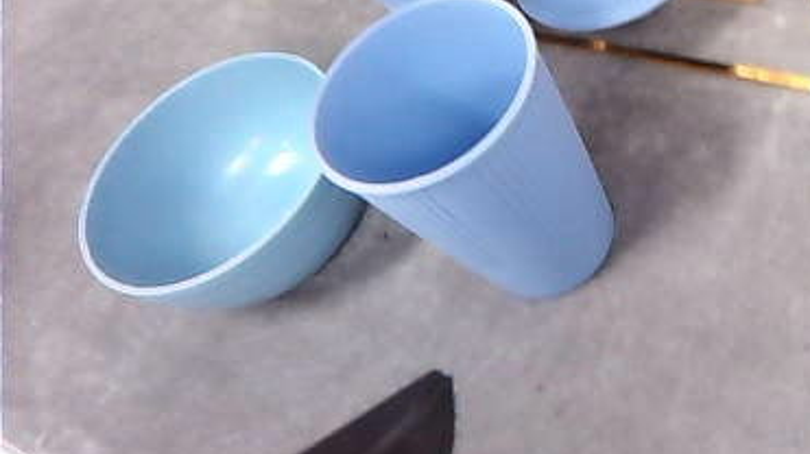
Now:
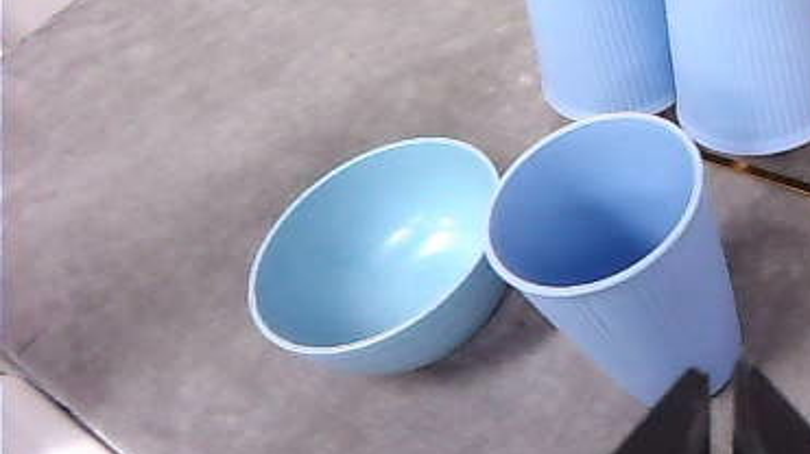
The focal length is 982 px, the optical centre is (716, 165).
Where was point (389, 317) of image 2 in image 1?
[235, 245]
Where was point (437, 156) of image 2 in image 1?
[262, 72]
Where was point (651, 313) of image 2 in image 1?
[502, 199]
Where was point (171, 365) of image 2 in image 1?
[18, 333]
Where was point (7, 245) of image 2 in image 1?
out of view
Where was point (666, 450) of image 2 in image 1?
on the gripper
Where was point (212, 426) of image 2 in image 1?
[72, 388]
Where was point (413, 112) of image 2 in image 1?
[242, 34]
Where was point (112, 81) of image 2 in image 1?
out of view
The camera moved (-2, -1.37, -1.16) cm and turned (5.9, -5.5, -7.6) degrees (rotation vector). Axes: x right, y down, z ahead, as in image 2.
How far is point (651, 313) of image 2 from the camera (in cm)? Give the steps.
Same point in image 1: (502, 199)
Lens distortion: small
With the camera's turn undone = (502, 199) rotated by (-5.9, 5.5, 7.6) degrees = (588, 277)
Shift in x = 588 - 651 = -63 px
Pixels from centre = 588 - 716 = -128 px
Depth = (focal length * move right - pixels from centre * move ahead) / shift = (982 * (-2) - (-128) * (-1.16)) / (-63) = (-1964 - 148.48) / (-63) = -2112.48 / (-63) = 33.5 cm
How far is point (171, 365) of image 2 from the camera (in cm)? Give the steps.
Same point in image 1: (18, 333)
Lens distortion: small
With the camera's turn undone = (18, 333) rotated by (-5.9, 5.5, 7.6) degrees = (119, 341)
Shift in x = 119 - 171 = -52 px
Pixels from centre = 119 - 716 = -597 px
Depth = (focal length * move right - pixels from centre * move ahead) / shift = (982 * (-2) - (-597) * (-1.16)) / (-52) = (-1964 - 692.52) / (-52) = -2656.52 / (-52) = 51.1 cm
